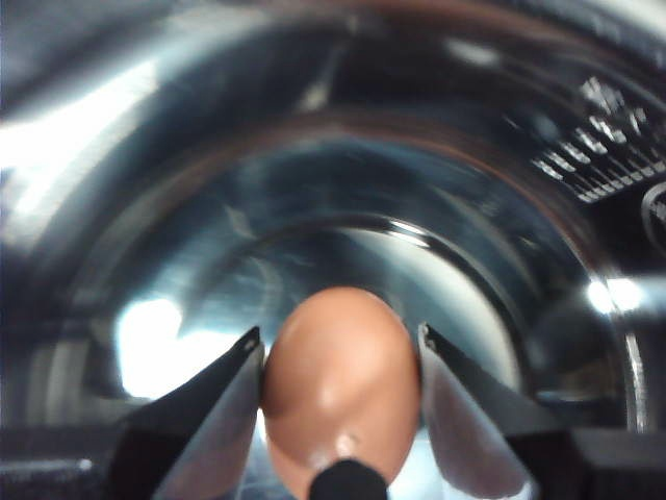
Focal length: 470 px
Prompt: Along the viewing direction, how far away is the spot at (3, 333)? A rough figure will do.
Response: 14 cm.

Prompt: What depth would a depth sensor at the camera report for the spot at (609, 425)? A rough figure will do.
Response: 15 cm.

Prompt: At which pixel can you see an egg, and how far away, in centimetres?
Response: (340, 386), 11 cm

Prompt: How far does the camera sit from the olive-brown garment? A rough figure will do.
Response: I can't answer that: there isn't an olive-brown garment in the photo.

